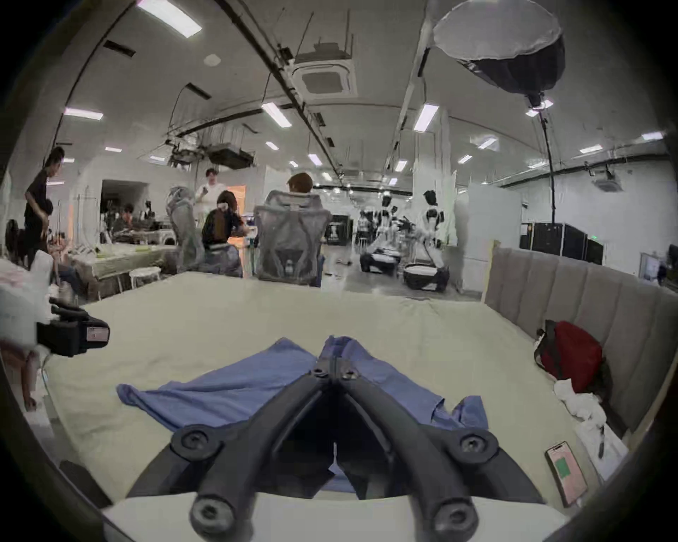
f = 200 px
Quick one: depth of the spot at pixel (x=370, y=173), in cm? Depth: 759.1cm.
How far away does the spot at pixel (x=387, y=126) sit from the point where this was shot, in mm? 5945mm from the camera.
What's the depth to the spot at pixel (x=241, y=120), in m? It's roughly 5.564m from the lens.
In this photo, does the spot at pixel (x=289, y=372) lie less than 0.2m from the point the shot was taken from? no
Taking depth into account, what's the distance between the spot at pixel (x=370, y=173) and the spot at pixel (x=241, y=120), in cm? ~556.6cm
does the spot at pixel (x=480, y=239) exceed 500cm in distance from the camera no
